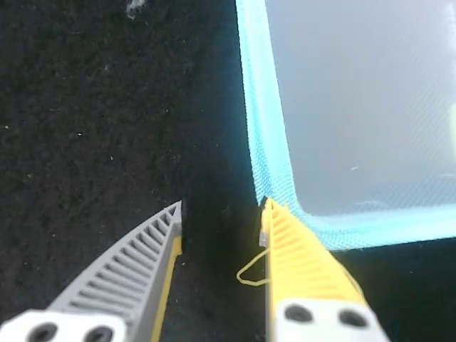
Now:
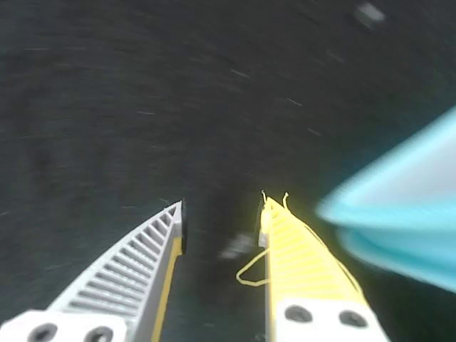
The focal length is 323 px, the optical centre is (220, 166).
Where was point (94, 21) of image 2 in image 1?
out of view
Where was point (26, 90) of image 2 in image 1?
out of view
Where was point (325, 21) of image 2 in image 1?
[66, 32]
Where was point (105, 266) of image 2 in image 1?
on the gripper
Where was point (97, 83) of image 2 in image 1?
out of view
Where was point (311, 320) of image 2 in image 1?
on the gripper
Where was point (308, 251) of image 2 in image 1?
on the gripper
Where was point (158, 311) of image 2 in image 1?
on the gripper
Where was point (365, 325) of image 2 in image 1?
on the gripper
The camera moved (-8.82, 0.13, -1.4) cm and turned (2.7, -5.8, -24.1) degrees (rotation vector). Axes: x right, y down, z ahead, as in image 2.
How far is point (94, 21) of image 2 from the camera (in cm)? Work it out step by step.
Same point in image 1: out of view, so can't triangulate
Estimated depth ≈ 17.9 cm
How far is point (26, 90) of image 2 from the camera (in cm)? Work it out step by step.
Same point in image 1: out of view, so can't triangulate
Estimated depth ≈ 17.0 cm
